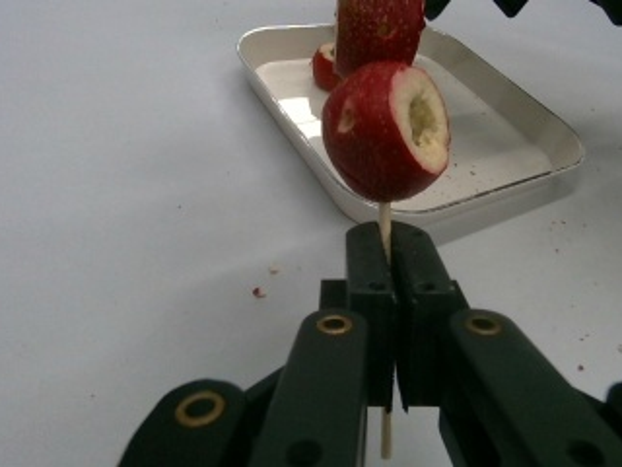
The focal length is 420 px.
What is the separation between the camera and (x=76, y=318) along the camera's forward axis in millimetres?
131

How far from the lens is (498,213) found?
19.2cm

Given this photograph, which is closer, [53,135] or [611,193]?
[53,135]

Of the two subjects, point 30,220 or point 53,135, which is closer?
point 30,220

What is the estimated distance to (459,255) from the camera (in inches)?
6.72

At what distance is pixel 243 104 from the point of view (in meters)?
0.217

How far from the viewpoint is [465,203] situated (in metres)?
0.167

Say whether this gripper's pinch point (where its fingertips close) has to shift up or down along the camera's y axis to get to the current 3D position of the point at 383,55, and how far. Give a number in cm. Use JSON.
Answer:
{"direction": "up", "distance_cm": 4.7}

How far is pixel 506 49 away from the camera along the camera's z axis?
32.8 cm

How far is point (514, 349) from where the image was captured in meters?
0.061

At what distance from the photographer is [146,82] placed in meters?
0.216

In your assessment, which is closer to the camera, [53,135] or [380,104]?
[380,104]

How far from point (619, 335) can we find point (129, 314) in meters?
0.177

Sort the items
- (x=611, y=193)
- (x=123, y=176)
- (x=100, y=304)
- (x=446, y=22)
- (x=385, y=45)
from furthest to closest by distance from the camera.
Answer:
(x=446, y=22) > (x=611, y=193) > (x=123, y=176) > (x=100, y=304) > (x=385, y=45)

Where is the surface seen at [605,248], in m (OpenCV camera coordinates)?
(0.138, 0.007, 0.188)

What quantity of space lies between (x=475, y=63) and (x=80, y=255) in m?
0.243

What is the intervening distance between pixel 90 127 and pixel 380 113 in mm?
154

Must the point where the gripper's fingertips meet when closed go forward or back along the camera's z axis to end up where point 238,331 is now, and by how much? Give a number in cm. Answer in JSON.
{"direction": "forward", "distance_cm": 2.2}

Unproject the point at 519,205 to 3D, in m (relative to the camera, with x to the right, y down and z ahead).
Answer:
(0.102, -0.014, 0.199)

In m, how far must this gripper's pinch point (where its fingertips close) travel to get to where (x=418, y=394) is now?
0.042

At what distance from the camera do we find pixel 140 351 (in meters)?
0.127

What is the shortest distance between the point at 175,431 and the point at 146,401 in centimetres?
7.3

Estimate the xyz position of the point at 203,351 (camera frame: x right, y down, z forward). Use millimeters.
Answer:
(-32, 35, 129)

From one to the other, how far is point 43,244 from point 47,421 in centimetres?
6.0

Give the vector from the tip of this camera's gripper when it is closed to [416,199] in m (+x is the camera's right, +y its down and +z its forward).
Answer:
(0.030, -0.023, 0.073)

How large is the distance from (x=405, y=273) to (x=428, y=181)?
2.1cm

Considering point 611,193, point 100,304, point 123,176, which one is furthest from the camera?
point 611,193
